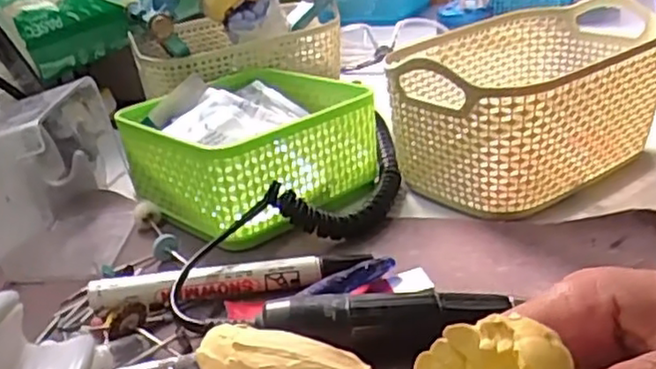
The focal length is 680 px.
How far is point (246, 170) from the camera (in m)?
0.42
